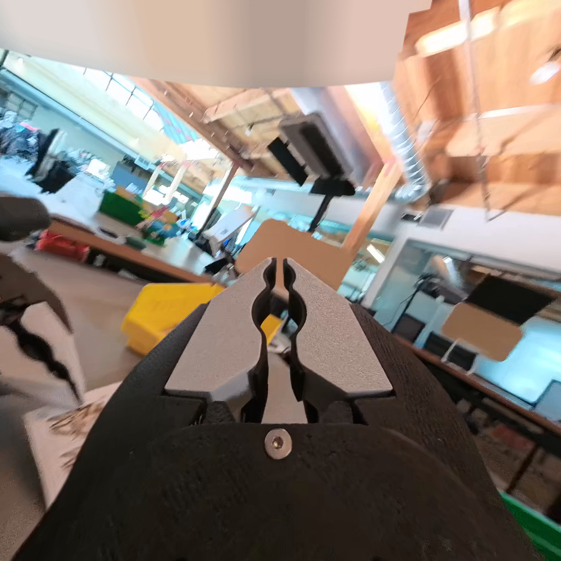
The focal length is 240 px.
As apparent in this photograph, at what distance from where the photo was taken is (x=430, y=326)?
3.522 metres

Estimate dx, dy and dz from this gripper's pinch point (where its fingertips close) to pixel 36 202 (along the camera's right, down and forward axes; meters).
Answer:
(-0.182, -0.045, 0.022)

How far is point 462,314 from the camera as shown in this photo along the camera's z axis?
1393 millimetres

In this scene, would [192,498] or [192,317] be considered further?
[192,317]

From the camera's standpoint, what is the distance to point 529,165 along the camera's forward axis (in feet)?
9.420

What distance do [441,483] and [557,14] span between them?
10.538 ft

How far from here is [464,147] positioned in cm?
262.8

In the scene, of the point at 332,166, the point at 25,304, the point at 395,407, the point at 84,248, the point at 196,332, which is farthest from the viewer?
the point at 332,166

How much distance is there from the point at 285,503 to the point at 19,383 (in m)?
0.252

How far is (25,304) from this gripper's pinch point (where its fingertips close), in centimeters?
23.8

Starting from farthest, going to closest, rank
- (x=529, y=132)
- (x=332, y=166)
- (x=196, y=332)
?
(x=529, y=132) → (x=332, y=166) → (x=196, y=332)

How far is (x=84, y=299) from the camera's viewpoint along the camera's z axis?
0.443 meters

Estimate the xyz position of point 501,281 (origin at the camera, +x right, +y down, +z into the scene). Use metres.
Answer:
(1.160, 0.004, 1.237)

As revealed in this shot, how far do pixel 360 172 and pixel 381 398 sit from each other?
347.3cm

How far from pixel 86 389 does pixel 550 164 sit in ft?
14.450

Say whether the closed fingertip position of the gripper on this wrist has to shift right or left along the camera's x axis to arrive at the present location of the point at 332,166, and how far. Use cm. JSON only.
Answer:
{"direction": "right", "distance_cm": 19.7}

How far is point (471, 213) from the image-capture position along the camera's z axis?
11.556ft

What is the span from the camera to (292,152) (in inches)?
37.08

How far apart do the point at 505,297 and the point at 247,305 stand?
1685 mm

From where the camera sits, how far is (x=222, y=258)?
944mm

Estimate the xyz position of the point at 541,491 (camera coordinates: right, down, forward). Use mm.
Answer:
(2738, 2215, 2466)

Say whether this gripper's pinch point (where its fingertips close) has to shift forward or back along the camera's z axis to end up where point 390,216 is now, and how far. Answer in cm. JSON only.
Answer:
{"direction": "forward", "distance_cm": 420.2}

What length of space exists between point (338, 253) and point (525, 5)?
222.6cm

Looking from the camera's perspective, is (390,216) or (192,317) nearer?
(192,317)

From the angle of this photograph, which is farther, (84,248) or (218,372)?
(84,248)

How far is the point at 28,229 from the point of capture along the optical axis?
0.170 m

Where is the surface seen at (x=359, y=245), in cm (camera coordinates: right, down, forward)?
(108.4, -48.3, 322.8)
